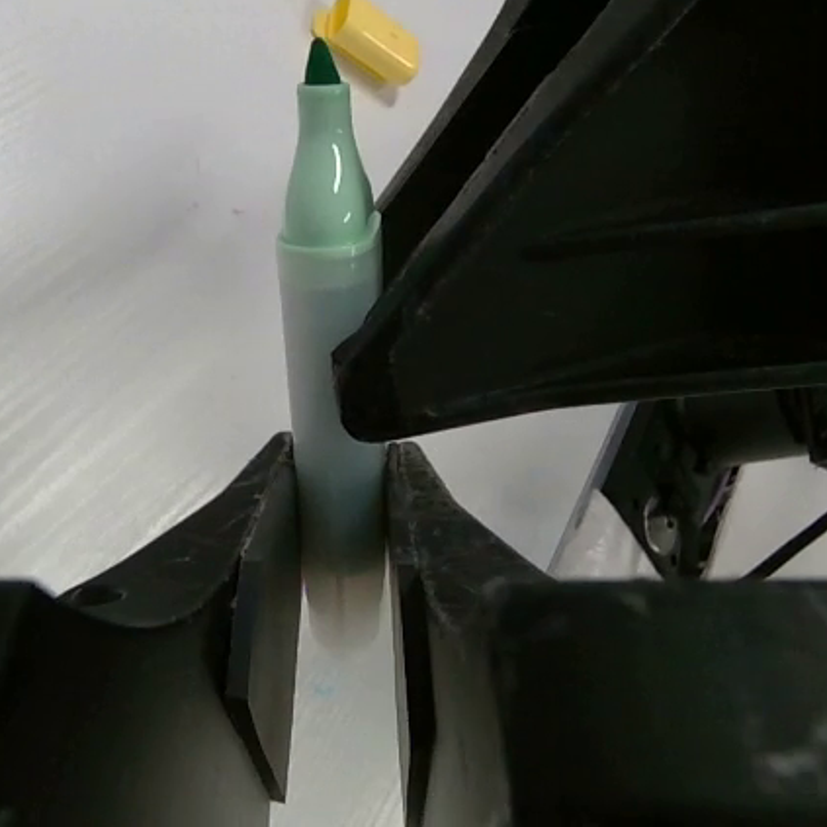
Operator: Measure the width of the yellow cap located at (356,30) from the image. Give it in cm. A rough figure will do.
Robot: Roughly 2 centimeters.
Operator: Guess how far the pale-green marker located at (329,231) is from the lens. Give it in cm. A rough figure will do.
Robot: Approximately 11 centimeters.
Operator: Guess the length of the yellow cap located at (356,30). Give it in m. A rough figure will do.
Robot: Somewhere around 0.04 meters.
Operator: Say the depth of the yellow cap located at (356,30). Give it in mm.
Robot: It's roughly 295 millimeters from the lens.
